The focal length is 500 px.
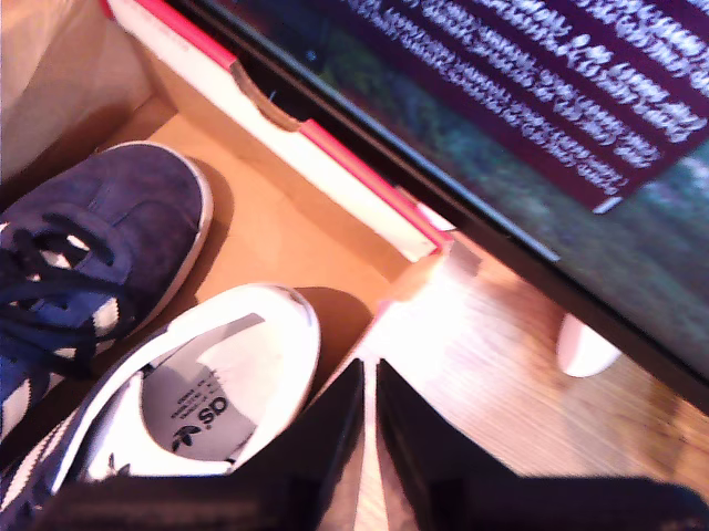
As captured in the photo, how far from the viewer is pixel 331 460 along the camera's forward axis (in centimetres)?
8.2

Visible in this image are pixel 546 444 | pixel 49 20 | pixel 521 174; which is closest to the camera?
pixel 521 174

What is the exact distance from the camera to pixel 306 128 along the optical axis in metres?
0.217

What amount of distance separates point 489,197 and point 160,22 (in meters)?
0.166

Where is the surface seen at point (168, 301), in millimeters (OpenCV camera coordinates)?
(-117, 22, 308)

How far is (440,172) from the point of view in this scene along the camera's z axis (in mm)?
206

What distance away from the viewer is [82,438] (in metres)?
0.213

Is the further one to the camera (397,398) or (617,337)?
(617,337)

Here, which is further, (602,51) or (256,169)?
(256,169)

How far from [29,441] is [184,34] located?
0.227 metres

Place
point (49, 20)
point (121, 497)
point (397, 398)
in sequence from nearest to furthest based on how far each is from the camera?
1. point (121, 497)
2. point (397, 398)
3. point (49, 20)

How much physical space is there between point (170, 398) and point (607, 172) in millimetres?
203

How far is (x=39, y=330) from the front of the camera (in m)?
0.230

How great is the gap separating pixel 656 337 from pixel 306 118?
0.172m

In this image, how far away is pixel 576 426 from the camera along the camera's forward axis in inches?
12.65

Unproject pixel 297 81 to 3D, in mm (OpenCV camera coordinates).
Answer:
(-27, -79, 215)

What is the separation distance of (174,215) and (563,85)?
0.201 metres

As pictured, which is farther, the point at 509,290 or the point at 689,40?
the point at 509,290

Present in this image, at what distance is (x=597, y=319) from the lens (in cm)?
21.3

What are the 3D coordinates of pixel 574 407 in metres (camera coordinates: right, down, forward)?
(0.137, 0.091, 0.324)

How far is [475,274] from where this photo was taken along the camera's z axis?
342 mm

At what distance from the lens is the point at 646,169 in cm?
14.5

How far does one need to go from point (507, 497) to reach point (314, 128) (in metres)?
0.187
